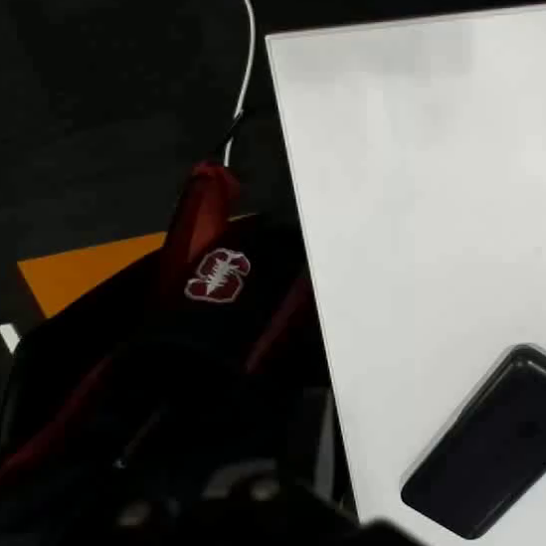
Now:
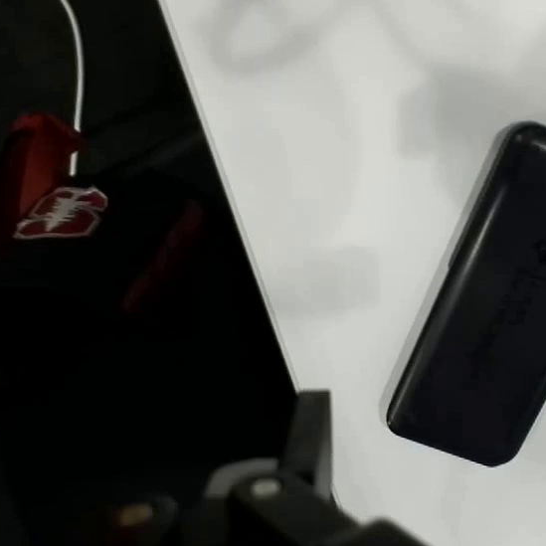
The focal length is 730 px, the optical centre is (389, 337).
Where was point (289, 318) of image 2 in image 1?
[352, 425]
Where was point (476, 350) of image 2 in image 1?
[467, 471]
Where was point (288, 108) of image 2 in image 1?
[373, 303]
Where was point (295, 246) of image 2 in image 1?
[362, 379]
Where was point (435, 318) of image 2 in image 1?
[443, 446]
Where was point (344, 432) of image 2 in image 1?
[374, 489]
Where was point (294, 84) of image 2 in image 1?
[379, 290]
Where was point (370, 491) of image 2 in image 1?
hidden
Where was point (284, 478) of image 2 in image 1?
on the gripper
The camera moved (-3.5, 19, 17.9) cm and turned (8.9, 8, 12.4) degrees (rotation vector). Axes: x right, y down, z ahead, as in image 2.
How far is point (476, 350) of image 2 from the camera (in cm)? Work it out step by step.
Same point in image 1: (467, 471)
Lens distortion: small
Corrected for the turn = (467, 471) rotated by (-8.9, -8, -12.4) degrees = (407, 581)
Parallax in y = 581 - 350 = 231 px
Pixels from centre = 581 - 337 = 244 px
Depth = (focal length * move down - pixels from centre * move ahead) / parallax = (730 * 19 - 244 * 17.9) / 231 = (13870 - 4367.6) / 231 = 9502.4 / 231 = 41.1 cm
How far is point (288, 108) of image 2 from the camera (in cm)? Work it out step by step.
Same point in image 1: (373, 303)
Lens distortion: small
Corrected for the turn = (373, 303) rotated by (-8.9, -8, -12.4) degrees = (276, 432)
Parallax in y = 432 - 108 = 324 px
Pixels from centre = 432 - 337 = 95 px
Depth = (focal length * move down - pixels from centre * move ahead) / parallax = (730 * 19 - 95 * 17.9) / 324 = (13870 - 1700.5) / 324 = 12169.5 / 324 = 37.6 cm
